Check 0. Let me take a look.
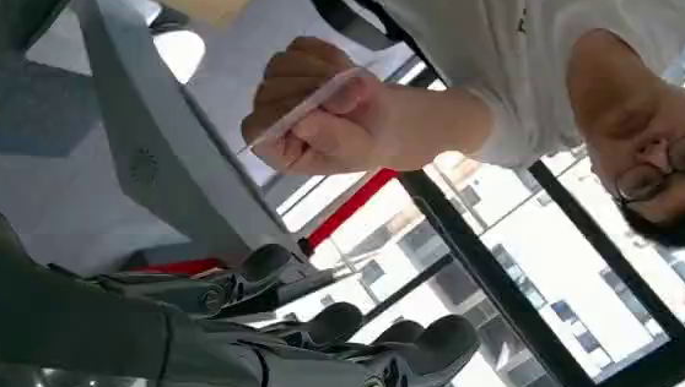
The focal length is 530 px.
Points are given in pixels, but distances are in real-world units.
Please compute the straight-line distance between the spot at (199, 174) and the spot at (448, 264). Approx. 263 centimeters
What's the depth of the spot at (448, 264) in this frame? Approx. 367 centimeters
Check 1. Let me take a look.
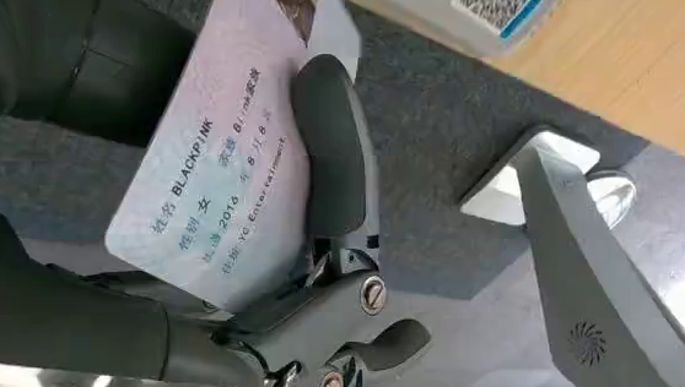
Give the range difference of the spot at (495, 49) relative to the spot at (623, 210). Approx. -159 centimeters
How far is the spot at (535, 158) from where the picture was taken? Approx. 137 centimeters
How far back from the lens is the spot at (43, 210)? Approx. 122 centimeters
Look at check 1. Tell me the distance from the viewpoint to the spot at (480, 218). Approx. 162 centimeters
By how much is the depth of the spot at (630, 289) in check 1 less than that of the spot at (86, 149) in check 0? 82 centimeters
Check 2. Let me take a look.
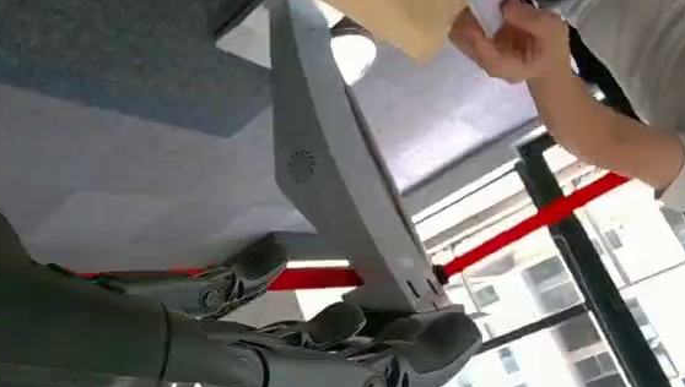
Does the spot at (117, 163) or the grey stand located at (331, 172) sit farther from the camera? The spot at (117, 163)
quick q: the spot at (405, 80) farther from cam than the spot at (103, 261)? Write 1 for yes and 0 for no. 0
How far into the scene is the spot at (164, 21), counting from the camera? Approx. 146 centimeters
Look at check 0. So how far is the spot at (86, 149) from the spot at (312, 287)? Approx. 126 centimeters
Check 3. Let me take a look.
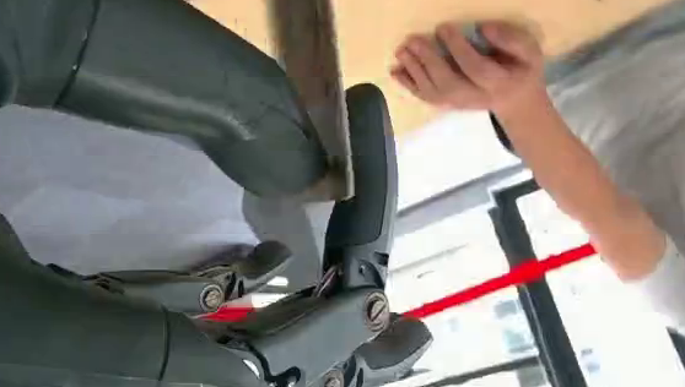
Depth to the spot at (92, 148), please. Approx. 189 centimeters
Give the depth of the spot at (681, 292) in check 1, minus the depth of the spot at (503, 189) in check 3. -104 centimeters
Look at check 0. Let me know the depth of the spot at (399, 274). Approx. 382 centimeters
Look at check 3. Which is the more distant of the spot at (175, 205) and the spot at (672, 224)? The spot at (175, 205)
